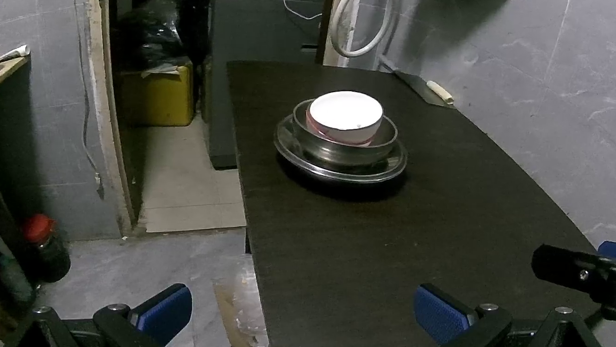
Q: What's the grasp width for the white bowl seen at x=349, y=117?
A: 8.7 centimeters.
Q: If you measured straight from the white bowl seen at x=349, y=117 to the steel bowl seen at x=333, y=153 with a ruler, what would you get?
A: 5.0 centimeters.
